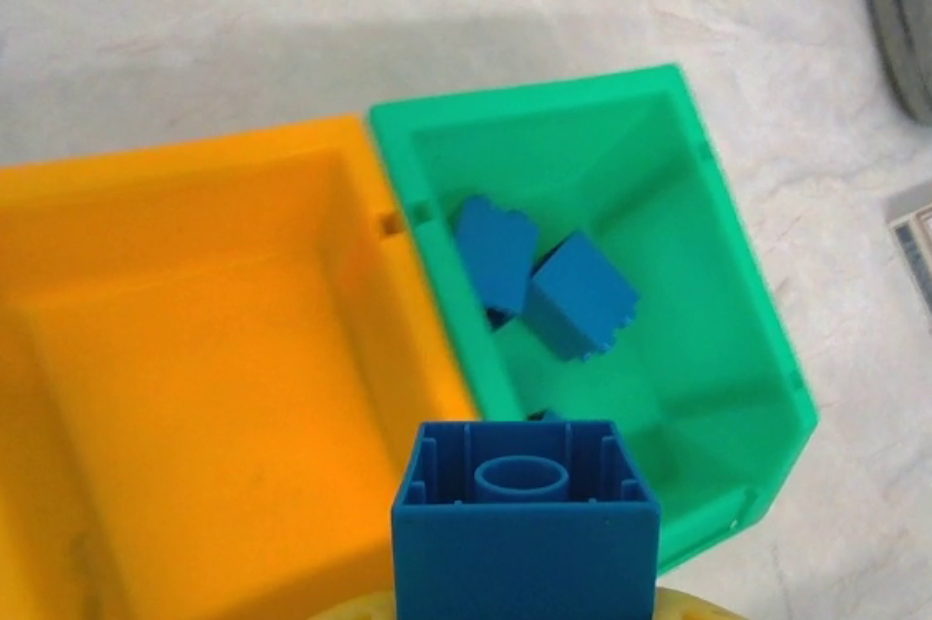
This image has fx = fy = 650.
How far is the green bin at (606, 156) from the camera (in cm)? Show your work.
Real span ~ 18.5 cm
Edges: (520, 89), (702, 550)
Span in pixels = sqrt((702 - 520)**2 + (550 - 89)**2) = 496 px
Depth = focal length * real span / span in pixels = 650 * 18.5 / 496 = 24.2 cm
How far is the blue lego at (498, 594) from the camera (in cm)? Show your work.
Real span ~ 3.1 cm
Edges: (396, 596), (653, 592)
Span in pixels = sqrt((653 - 396)**2 + (596 - 592)**2) = 257 px
Depth = focal length * real span / span in pixels = 650 * 3.1 / 257 = 7.8 cm
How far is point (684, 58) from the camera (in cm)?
34.3
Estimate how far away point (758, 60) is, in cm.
36.4
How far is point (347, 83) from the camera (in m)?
0.269
